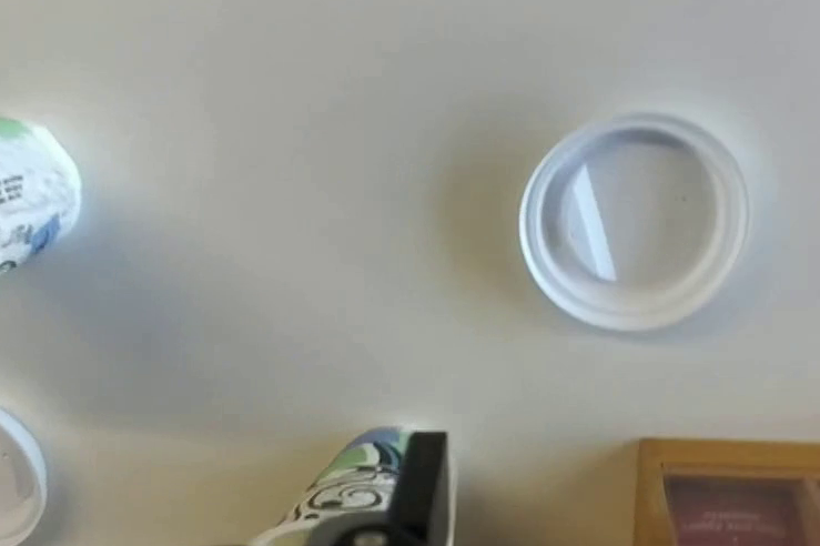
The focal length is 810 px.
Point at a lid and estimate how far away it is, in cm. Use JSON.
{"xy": [636, 190], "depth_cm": 35.0}
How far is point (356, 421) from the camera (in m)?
0.403
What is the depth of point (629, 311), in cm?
36.3
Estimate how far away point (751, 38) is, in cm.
32.3
